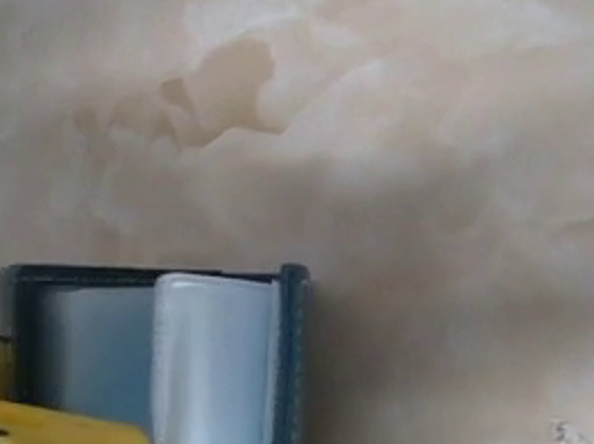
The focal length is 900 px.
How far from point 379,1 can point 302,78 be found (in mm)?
27

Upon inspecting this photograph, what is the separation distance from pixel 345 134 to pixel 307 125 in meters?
0.012

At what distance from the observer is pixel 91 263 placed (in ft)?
0.896

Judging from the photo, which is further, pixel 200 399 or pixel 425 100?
pixel 425 100

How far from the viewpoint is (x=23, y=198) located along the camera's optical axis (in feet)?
0.959

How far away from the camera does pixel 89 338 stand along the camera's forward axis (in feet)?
0.646

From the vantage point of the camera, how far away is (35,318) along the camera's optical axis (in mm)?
202

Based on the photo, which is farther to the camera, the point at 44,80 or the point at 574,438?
the point at 44,80

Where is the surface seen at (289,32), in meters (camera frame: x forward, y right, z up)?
(0.235, -0.002, 0.048)

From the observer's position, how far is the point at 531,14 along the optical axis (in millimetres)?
197

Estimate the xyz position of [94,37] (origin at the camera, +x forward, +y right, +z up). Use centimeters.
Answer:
(27.8, -6.1, 5.5)

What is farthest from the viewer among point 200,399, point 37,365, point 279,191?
point 279,191

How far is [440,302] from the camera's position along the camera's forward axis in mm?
203

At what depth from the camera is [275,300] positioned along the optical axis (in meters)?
0.176

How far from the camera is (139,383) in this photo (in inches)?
7.42

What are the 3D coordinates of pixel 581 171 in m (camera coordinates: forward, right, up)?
(0.187, 0.060, 0.011)

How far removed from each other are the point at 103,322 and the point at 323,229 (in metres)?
0.060

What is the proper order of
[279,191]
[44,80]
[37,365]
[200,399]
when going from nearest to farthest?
[200,399]
[37,365]
[279,191]
[44,80]

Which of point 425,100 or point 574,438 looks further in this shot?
point 425,100

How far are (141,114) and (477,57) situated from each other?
0.104 meters

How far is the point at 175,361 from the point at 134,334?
16 millimetres

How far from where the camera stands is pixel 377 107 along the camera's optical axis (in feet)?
0.714

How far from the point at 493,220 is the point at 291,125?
61 mm
